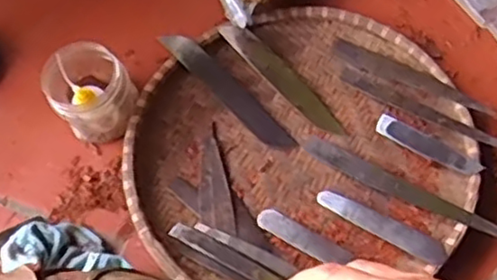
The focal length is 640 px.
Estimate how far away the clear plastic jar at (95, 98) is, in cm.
63.0
